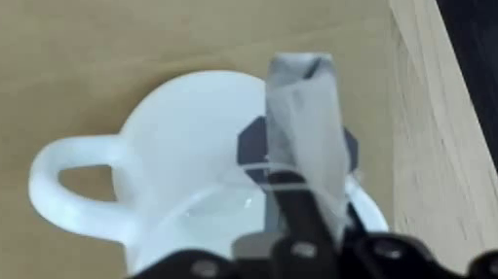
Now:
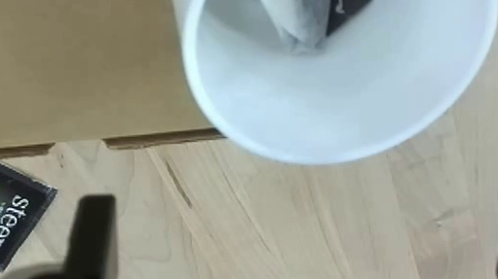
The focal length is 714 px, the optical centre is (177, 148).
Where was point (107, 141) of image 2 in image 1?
out of view
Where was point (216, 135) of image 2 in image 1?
out of view
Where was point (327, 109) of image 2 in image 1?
out of view
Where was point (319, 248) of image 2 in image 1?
out of view
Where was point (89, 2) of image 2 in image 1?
[58, 233]
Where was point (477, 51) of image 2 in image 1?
hidden
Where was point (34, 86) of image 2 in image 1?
out of view
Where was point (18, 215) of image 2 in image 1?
out of view
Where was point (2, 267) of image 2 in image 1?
out of view
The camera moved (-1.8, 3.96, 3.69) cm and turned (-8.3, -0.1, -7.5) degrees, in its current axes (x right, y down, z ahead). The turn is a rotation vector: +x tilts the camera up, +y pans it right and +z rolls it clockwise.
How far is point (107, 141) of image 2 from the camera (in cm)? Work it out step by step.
In image 1: out of view, so can't triangulate
Depth ~ 30.6 cm
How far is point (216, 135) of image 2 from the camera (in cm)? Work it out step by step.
In image 1: out of view, so can't triangulate
Depth ~ 31.3 cm
